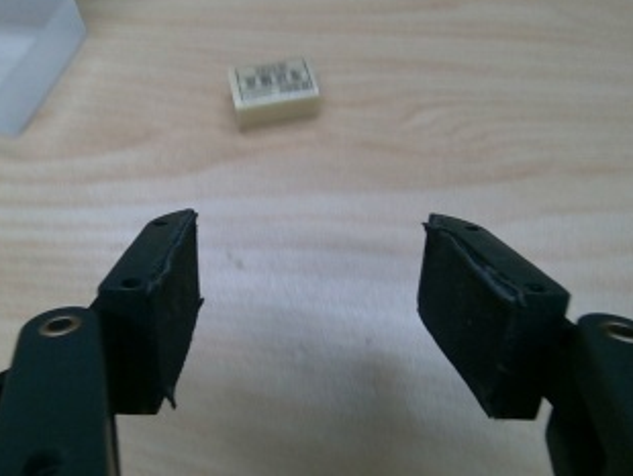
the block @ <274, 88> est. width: 3.2 centimeters
